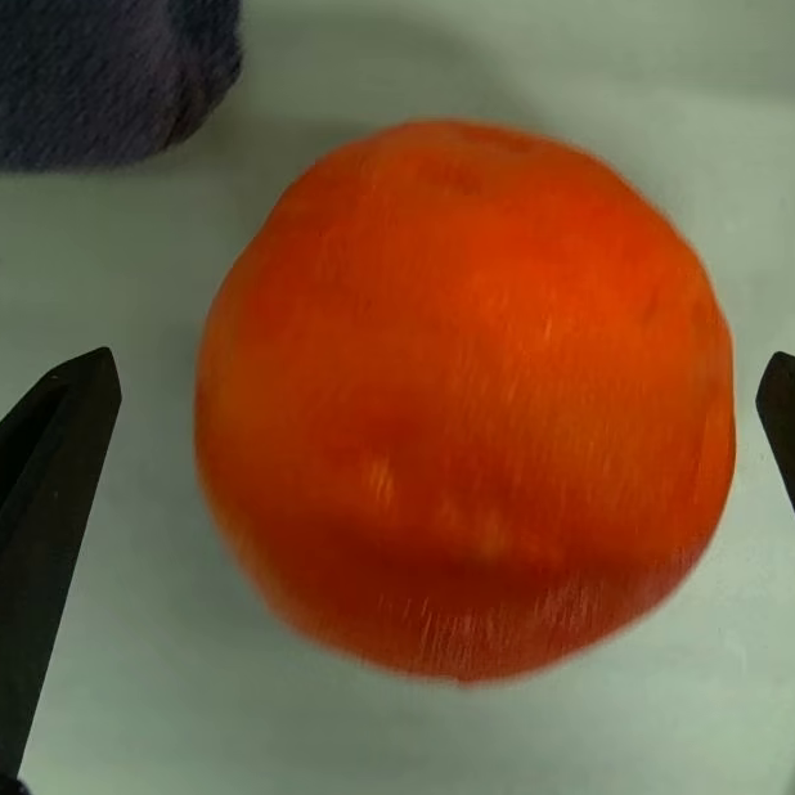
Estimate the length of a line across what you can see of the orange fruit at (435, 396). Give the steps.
Actual size ≈ 6.2 cm
Edges: (198, 360), (733, 443)
Apparent size = √((733 - 198)² + (443 - 360)²) = 541 px
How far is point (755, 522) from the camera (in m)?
0.171
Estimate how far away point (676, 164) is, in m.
0.146
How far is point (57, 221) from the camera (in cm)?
14.6
